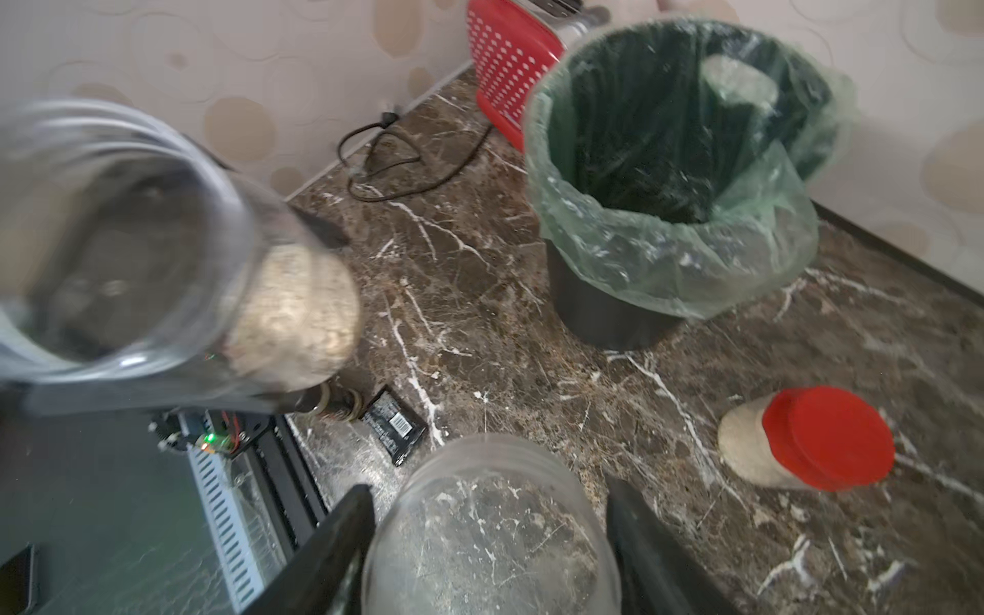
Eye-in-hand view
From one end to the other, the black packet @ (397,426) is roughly 0.077 m.
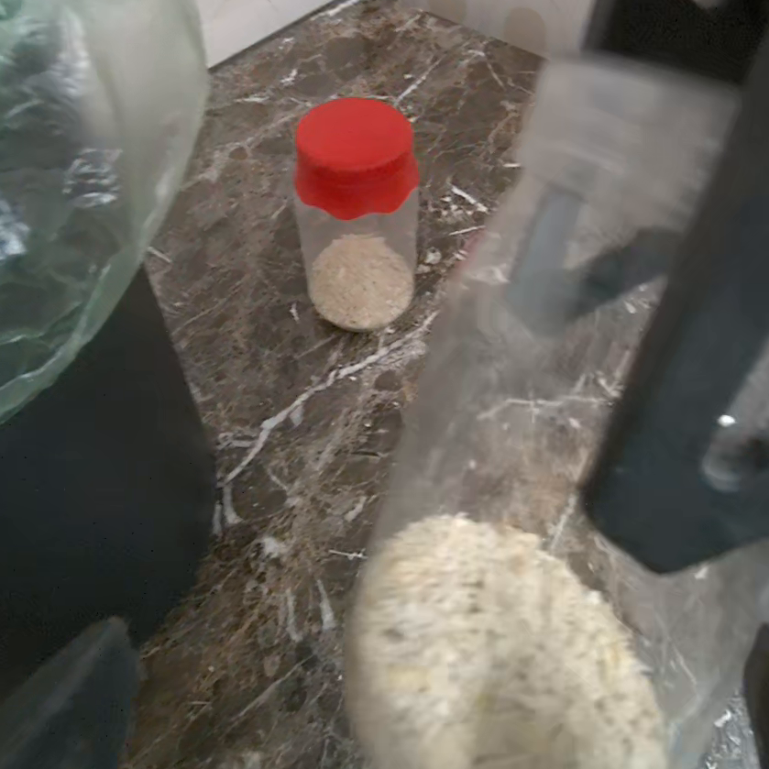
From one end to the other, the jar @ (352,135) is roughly 0.137 m.
